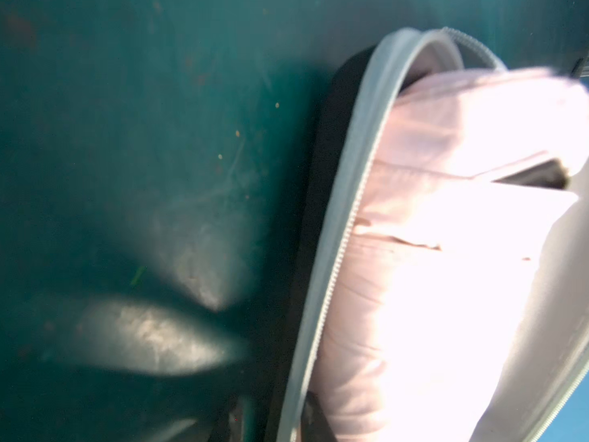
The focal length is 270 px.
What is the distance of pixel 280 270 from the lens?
0.301ft

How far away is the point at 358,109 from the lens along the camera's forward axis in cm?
7.1

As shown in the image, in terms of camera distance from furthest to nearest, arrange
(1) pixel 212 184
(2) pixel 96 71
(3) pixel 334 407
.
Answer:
(3) pixel 334 407
(1) pixel 212 184
(2) pixel 96 71

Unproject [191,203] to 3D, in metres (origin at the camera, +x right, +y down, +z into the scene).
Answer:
(-0.025, -0.004, 0.062)

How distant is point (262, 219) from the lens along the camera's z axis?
80mm

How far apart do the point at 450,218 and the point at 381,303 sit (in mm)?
29

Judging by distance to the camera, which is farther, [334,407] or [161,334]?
[334,407]

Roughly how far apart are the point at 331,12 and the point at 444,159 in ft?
0.157

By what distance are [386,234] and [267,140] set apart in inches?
1.65

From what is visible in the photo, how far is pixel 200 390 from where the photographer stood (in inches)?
3.07

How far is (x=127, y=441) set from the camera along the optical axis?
0.064m

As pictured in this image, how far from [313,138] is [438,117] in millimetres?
33

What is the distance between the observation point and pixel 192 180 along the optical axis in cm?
6.1

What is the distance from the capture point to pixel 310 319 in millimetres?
78

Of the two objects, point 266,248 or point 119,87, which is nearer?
point 119,87

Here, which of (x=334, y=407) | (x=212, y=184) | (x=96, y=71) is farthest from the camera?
(x=334, y=407)

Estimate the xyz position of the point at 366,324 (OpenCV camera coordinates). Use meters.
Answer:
(0.022, 0.030, 0.083)

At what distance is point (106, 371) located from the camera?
0.184 feet

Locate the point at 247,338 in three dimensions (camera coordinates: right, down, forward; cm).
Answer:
(-1.6, 3.7, 8.8)

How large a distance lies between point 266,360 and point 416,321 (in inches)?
2.11

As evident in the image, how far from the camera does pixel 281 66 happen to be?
0.071 m

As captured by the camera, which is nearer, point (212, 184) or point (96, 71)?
point (96, 71)

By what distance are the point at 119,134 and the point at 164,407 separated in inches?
2.67
